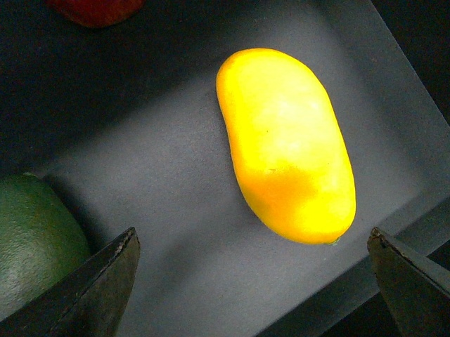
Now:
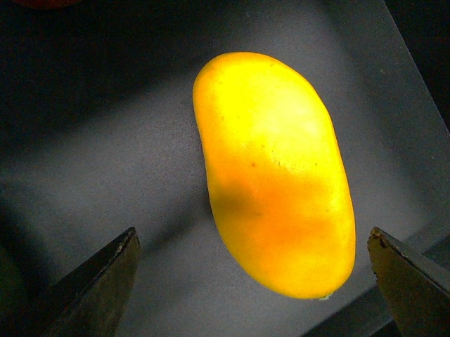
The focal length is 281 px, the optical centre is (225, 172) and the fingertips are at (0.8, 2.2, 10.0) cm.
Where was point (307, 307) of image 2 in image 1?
[320, 264]
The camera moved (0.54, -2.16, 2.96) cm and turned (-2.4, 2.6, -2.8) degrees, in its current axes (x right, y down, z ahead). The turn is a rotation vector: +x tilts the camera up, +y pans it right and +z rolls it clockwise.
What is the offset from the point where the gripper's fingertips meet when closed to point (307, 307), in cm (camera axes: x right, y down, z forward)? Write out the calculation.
Match in image 1: (320, 264)
Lens distortion: small
Without the rotation = (320, 264) rotated by (2.4, -2.6, 2.8) degrees = (301, 254)
Shift in y = 254 - 307 = -53 px
Pixels from centre = 254 - 172 = 82 px
Depth = (focal length * move down - pixels from centre * move ahead) / shift = (281 * (-2.16) - 82 * 2.96) / (-53) = (-606.96 - 242.72) / (-53) = -849.68 / (-53) = 16.0 cm
Right of the camera = (x - centre x) * depth / focal length = (307 - 225) * 16.0 / 281 = 4.7 cm
Down from the camera = (y - centre y) * depth / focal length = (307 - 172) * 16.0 / 281 = 7.7 cm
From the fingertips = (right, down, depth) - fingertips = (4.7, 7.7, 16.0) - (0.8, 2.2, 10.0) = (3.9, 5.5, 6.0) cm
Between the fingers? no
